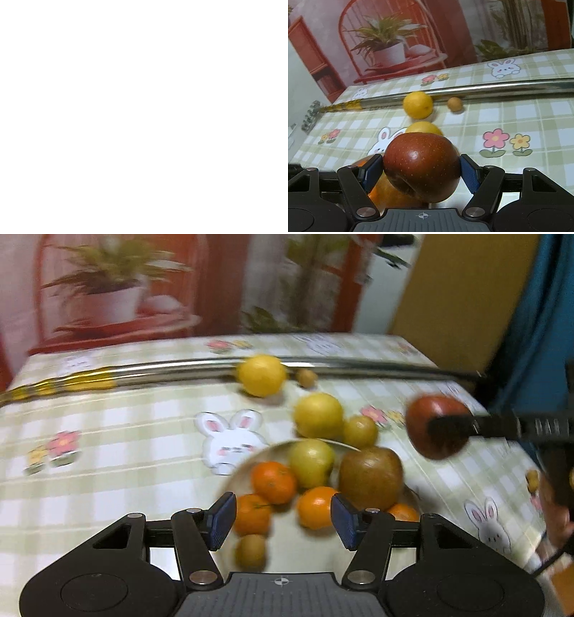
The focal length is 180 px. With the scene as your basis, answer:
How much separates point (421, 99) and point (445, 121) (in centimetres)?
6.0

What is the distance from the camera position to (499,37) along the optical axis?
57.5 cm

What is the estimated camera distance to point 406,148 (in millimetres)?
121

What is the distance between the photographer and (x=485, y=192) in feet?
0.234

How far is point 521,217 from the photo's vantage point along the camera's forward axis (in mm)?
52

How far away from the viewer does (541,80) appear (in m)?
0.279

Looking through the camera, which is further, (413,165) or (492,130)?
(492,130)

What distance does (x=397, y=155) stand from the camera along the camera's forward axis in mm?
119

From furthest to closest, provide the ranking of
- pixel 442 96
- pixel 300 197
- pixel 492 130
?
pixel 442 96 → pixel 492 130 → pixel 300 197

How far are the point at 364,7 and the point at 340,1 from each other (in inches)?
4.61

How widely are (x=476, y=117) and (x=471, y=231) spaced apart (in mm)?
278

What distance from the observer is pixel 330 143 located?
427 millimetres

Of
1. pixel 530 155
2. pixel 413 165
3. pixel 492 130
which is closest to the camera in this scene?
pixel 413 165

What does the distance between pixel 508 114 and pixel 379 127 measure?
0.269 metres

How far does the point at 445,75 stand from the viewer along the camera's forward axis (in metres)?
0.471

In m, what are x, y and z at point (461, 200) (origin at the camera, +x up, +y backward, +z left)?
(-0.107, -0.216, -0.039)

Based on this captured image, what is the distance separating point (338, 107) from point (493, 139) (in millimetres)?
477

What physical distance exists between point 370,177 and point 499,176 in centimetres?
7.1

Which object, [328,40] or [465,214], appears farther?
[328,40]

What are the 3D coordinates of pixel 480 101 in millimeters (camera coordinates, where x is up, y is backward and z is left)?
(28, -345, -93)

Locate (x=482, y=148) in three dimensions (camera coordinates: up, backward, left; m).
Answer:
(-0.047, -0.266, -0.075)

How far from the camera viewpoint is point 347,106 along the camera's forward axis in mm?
515
